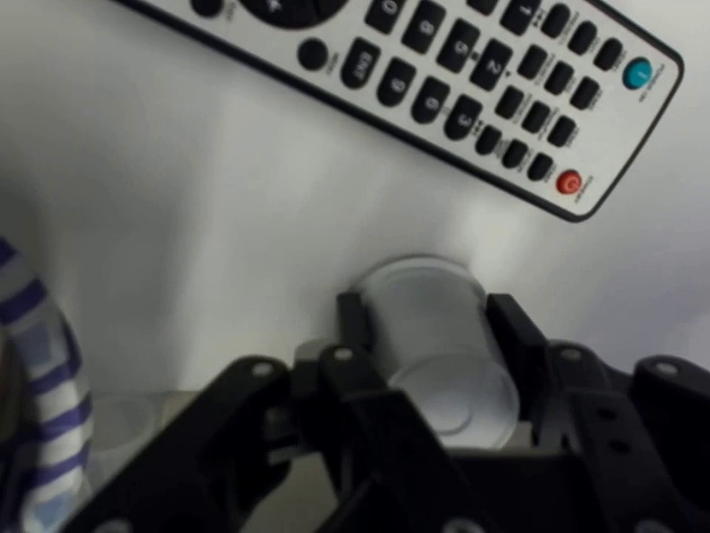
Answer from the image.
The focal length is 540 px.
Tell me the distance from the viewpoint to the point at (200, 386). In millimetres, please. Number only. 178
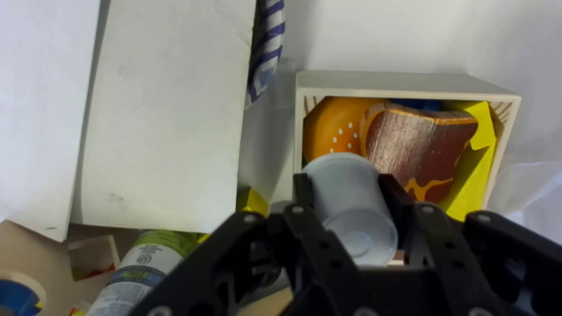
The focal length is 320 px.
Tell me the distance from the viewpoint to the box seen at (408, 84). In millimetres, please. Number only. 210
